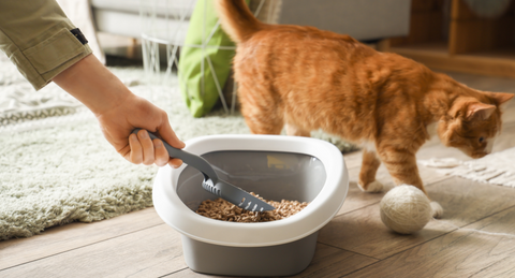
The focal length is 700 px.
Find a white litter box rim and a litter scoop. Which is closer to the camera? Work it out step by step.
White litter box rim: pixel (262, 229), depth: about 102.6 cm
Litter scoop: pixel (217, 181), depth: about 114.2 cm
Depths: 102.6 < 114.2
Closer: white litter box rim
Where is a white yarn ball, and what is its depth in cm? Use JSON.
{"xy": [406, 209], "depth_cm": 119.9}
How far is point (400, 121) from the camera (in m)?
1.321
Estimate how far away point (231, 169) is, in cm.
129.6
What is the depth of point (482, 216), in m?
1.314
